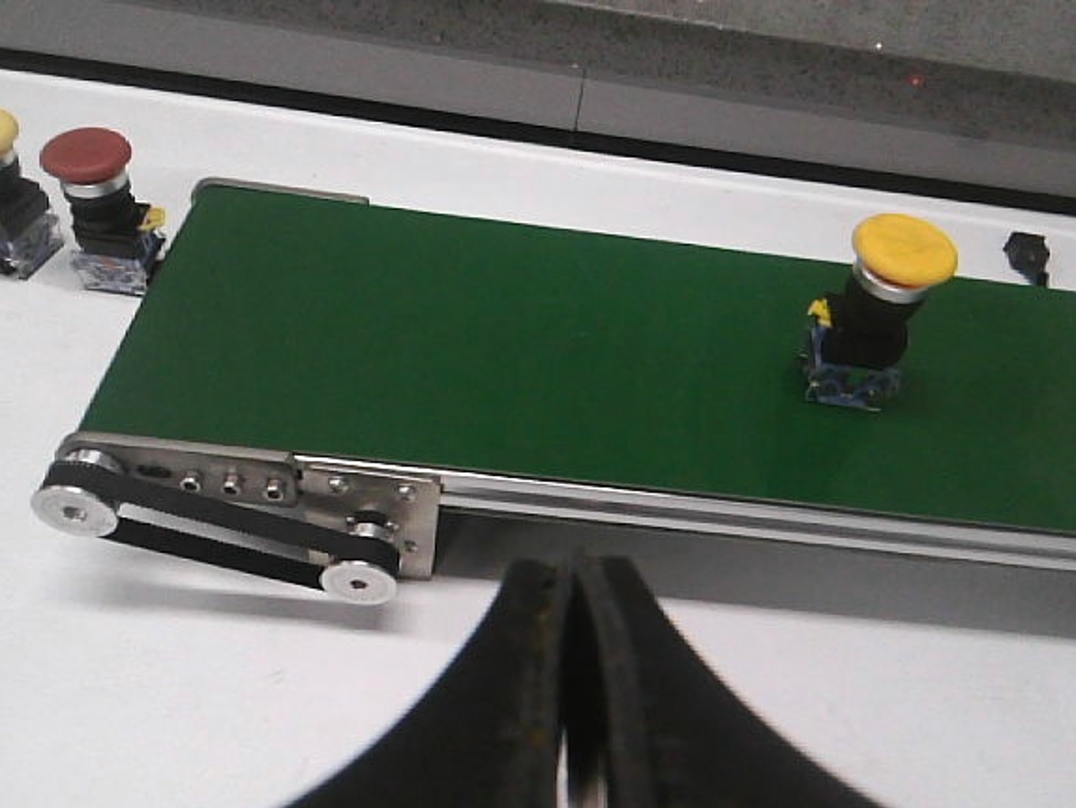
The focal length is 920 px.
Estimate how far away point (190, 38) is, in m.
0.568
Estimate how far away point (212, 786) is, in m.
0.316
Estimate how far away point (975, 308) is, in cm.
43.3
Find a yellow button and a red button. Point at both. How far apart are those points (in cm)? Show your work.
Yellow button: pixel (902, 252), depth ≈ 33.3 cm
Red button: pixel (87, 154), depth ≈ 41.5 cm
Difference in the image plane ≈ 34.1 cm
Depth difference = 41.5 − 33.3 = 8.2 cm
Distance = √(difference in the image plane² + depth difference²) = √(34.1² + 8.2²) = 35.1 cm
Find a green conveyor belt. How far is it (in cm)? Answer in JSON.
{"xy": [308, 327], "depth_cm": 37.0}
